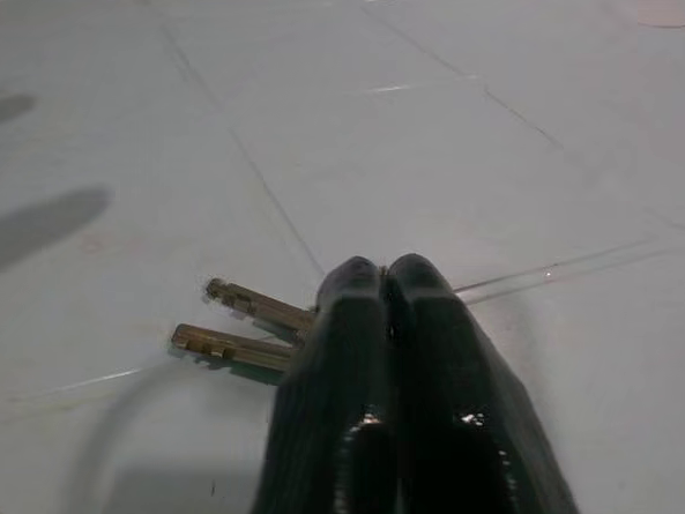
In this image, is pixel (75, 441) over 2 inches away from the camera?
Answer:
Yes.
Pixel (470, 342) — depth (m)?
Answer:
Approx. 0.068 meters.
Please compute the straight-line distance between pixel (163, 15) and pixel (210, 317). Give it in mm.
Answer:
Approx. 214 millimeters.
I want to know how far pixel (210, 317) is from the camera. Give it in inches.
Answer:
Approx. 4.7 inches.
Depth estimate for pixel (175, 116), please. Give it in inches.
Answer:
Approx. 7.4 inches.
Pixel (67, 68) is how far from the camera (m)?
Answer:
Approx. 0.213 meters.
